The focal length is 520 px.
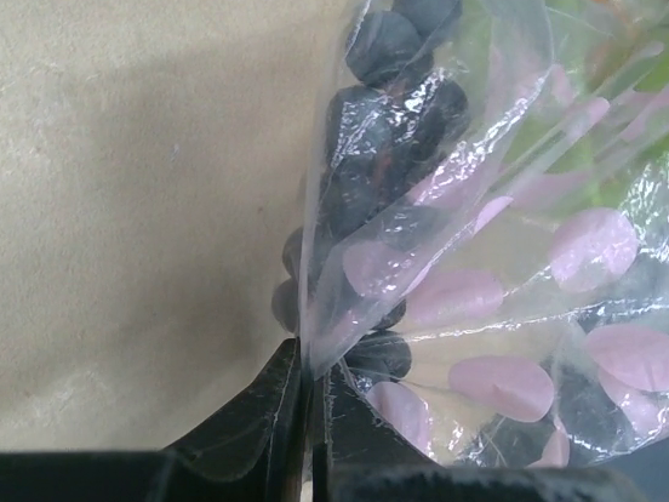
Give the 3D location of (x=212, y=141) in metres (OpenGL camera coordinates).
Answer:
(-0.048, 0.043, -0.207)

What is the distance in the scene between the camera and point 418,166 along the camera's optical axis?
149 millimetres

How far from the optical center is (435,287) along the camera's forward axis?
164 mm

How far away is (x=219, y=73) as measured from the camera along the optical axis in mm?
208

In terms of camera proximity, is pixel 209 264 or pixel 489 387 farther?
pixel 209 264

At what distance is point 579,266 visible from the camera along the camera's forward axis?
0.582ft

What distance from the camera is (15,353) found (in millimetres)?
164

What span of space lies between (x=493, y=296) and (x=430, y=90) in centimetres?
6.9

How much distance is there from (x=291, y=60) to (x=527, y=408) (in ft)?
0.555

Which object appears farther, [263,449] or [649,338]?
[649,338]

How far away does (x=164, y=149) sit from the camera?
7.63 inches

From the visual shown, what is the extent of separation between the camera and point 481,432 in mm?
160

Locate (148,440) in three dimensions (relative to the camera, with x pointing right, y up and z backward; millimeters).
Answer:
(-70, -72, -195)

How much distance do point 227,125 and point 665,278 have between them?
0.175 meters

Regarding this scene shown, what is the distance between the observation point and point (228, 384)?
0.714 ft

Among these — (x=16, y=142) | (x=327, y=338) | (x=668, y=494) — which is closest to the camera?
(x=327, y=338)

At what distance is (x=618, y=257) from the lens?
18.1cm

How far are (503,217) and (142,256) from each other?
12.8 cm

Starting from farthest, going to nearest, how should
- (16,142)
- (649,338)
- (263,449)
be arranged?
(649,338) > (16,142) > (263,449)

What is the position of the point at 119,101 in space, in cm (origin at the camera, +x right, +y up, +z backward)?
(-7.5, 5.2, -18.2)

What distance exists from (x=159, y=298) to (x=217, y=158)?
0.059 meters

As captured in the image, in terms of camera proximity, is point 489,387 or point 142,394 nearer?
point 489,387

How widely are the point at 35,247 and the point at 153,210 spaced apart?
41mm
